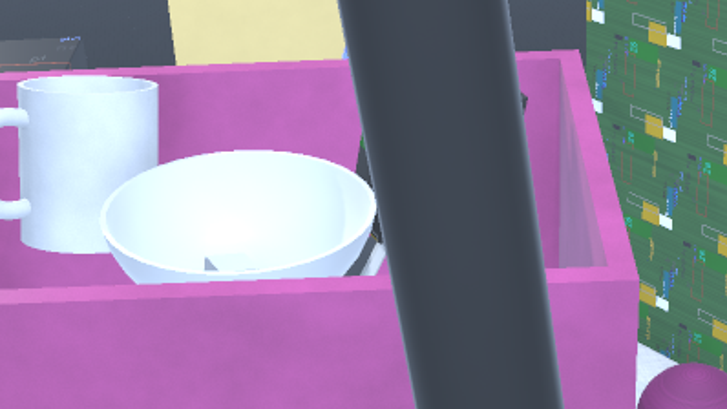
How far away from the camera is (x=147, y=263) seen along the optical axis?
68.8 cm

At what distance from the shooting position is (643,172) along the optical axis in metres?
0.888

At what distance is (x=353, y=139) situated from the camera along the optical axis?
85.2 centimetres

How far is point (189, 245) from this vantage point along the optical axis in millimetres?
785

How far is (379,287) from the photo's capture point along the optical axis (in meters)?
0.612

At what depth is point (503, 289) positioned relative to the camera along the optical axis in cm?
40.9

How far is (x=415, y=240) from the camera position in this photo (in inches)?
15.90

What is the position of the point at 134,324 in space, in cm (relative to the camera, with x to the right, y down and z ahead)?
(-9.9, 5.2, 62.3)

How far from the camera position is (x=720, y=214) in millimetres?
848

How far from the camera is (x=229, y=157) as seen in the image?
80.0cm
